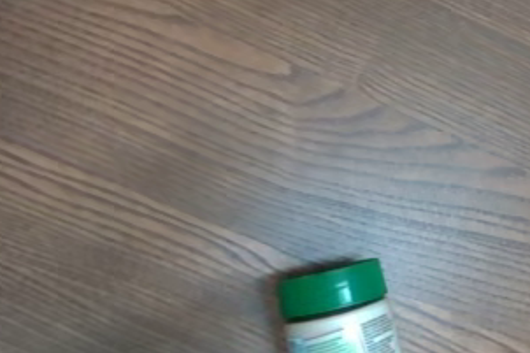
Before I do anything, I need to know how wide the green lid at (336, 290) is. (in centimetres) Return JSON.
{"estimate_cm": 2.4}
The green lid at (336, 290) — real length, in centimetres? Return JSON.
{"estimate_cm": 6.3}
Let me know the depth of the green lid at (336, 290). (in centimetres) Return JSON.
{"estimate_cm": 32.5}
